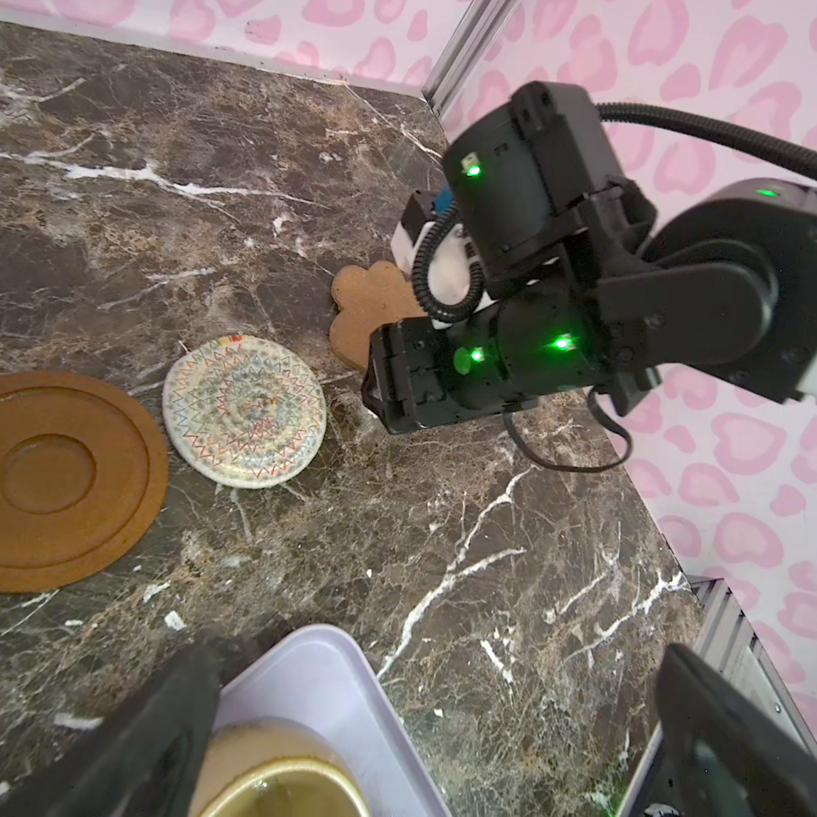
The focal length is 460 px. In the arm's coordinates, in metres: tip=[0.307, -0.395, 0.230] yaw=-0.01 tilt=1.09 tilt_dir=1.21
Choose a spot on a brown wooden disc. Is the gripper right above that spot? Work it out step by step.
Brown wooden disc: at (29, 474)
Going straight down, the gripper lands at: (206, 682)
Gap right in the image ≈ -0.107 m
Gap up in the image ≈ 0.087 m
Image right, in the arm's axes = (cos(yaw), sin(yaw)) = (cos(-0.01), sin(-0.01)) = (1.000, -0.010)
Image up, in the arm's axes = (-sin(yaw), cos(yaw)) = (0.010, 1.000)
Move = gap right * image right + gap up * image up = -0.107 * (1.000, -0.010) + 0.087 * (0.010, 1.000) = (-0.106, 0.088) m
Target = tip + move = (0.307, -0.395) + (-0.106, 0.088) = (0.201, -0.307) m
Distance to move = sqrt((-0.106)^2 + 0.088^2) = 0.138 m
Lined up (within 0.02 m)? 0.138 >= 0.02, so no
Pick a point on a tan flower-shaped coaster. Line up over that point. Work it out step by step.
Tan flower-shaped coaster: at (374, 299)
Going straight down, the gripper lands at: (206, 682)
Gap right in the image ≈ 0.076 m
Gap up in the image ≈ 0.283 m
Image right, in the arm's axes = (cos(yaw), sin(yaw)) = (cos(-0.01), sin(-0.01)) = (1.000, -0.010)
Image up, in the arm's axes = (-sin(yaw), cos(yaw)) = (0.010, 1.000)
Move = gap right * image right + gap up * image up = 0.076 * (1.000, -0.010) + 0.283 * (0.010, 1.000) = (0.079, 0.282) m
Target = tip + move = (0.307, -0.395) + (0.079, 0.282) = (0.386, -0.113) m
Distance to move = sqrt(0.079^2 + 0.282^2) = 0.293 m
Lined up before moving (within 0.02 m)? 0.293 >= 0.02, so no
